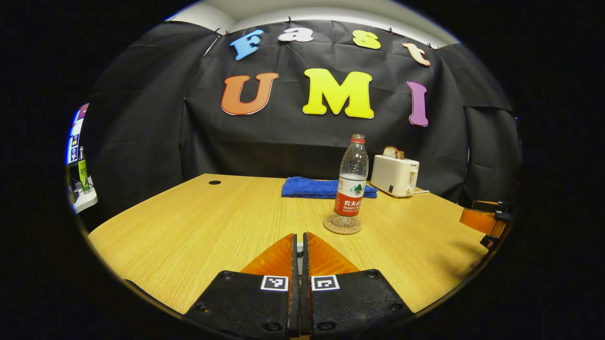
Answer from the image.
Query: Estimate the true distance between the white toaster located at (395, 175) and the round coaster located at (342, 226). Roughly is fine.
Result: 0.34 m.
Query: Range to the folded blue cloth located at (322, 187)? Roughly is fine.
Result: 0.53 m.
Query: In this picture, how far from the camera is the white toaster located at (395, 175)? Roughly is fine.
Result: 0.50 m.
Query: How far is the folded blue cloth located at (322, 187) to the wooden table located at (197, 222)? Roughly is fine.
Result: 0.41 m.
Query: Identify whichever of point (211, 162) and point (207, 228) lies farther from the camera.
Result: Point (211, 162).
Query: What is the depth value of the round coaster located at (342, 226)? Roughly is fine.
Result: 0.30 m.
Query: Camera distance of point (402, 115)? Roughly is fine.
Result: 0.62 m.
